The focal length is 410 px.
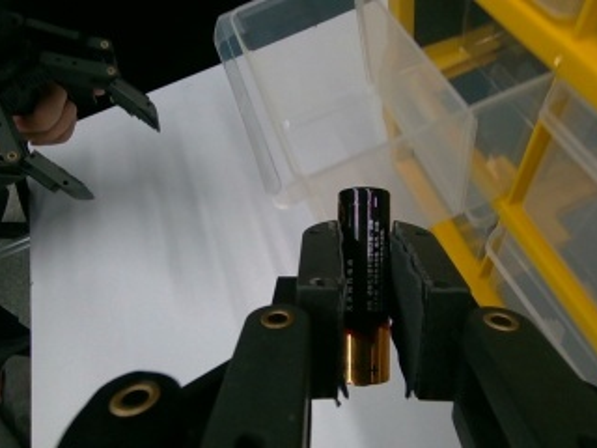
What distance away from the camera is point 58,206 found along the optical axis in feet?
1.45

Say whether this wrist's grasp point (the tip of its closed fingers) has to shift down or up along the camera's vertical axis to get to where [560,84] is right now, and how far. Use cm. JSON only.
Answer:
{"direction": "up", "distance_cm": 5.7}

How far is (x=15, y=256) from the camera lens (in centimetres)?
122.5

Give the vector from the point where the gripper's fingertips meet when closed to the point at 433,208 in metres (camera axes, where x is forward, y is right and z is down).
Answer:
(0.083, 0.050, -0.016)

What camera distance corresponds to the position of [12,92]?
0.29 metres

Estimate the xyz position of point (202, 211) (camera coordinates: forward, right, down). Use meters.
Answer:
(0.398, -0.092, -0.012)

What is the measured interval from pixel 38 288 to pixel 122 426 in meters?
0.41

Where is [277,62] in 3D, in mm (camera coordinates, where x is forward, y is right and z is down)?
(235, -12, -93)

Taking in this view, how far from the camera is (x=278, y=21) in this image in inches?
8.55

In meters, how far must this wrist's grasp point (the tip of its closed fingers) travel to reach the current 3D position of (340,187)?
0.05

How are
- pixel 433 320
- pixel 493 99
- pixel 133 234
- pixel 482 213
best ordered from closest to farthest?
pixel 433 320, pixel 493 99, pixel 482 213, pixel 133 234

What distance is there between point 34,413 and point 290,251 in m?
0.24

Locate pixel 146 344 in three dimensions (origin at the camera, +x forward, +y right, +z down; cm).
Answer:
(34.2, -12.5, 10.0)

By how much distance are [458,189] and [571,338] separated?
3.52 inches

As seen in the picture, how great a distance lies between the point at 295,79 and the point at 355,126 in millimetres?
174

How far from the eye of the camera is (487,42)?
0.24 metres

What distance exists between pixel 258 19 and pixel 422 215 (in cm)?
13.2

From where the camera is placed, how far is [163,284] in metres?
0.37

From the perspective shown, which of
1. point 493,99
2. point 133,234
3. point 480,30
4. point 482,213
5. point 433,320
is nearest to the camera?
point 433,320

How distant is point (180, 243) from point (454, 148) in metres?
0.29

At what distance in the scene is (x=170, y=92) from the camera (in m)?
0.50

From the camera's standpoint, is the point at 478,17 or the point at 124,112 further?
the point at 124,112

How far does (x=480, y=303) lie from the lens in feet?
0.90

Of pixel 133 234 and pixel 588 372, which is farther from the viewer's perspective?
pixel 133 234

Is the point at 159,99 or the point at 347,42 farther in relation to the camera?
the point at 159,99

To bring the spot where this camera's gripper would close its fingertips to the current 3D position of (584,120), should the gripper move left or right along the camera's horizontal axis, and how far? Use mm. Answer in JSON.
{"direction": "right", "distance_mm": 80}

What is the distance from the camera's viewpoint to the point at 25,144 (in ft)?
0.90
